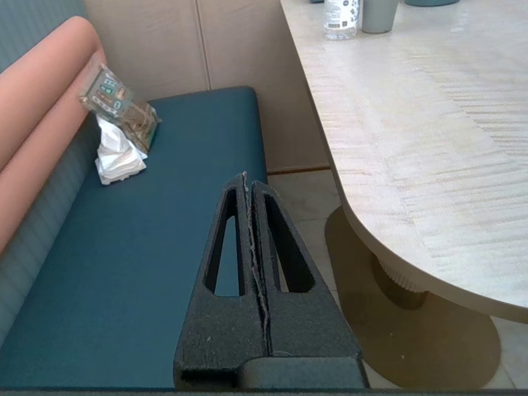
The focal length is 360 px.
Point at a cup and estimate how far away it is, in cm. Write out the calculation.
Pixel: (381, 25)
Edges: (363, 16), (394, 16)
Apparent span = 394 - 363 = 31 px
Actual span ≈ 6.3 cm
Distance from the camera = focal length · actual span / apparent span = 360 · 6.3 / 31 = 73.2 cm
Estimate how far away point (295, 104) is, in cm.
153.1
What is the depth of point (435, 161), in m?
0.410
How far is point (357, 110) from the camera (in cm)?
52.2
